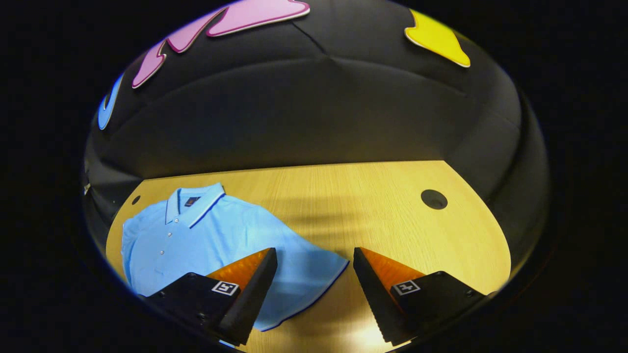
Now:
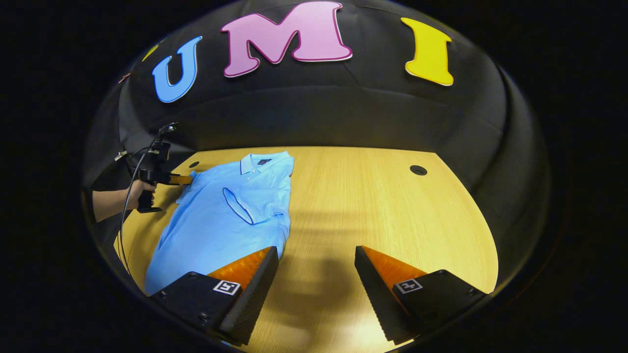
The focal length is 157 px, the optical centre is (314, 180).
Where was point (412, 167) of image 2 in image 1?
[424, 198]
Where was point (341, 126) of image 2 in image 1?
[299, 134]
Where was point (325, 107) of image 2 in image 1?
[264, 102]
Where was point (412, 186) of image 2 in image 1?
[433, 241]
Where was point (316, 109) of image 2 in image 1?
[250, 108]
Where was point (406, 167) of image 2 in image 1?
[416, 198]
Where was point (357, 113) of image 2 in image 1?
[326, 107]
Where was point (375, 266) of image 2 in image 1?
on the gripper
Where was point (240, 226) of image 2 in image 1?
out of view
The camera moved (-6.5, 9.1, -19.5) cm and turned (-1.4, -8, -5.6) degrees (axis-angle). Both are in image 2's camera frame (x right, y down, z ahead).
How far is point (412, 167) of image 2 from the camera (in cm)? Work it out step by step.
Match in image 1: (424, 198)
Lens distortion: too large to triangulate
Estimated depth ≈ 39.2 cm
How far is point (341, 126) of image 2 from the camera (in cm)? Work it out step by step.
Match in image 1: (299, 134)
Lens distortion: too large to triangulate
Estimated depth ≈ 46.1 cm
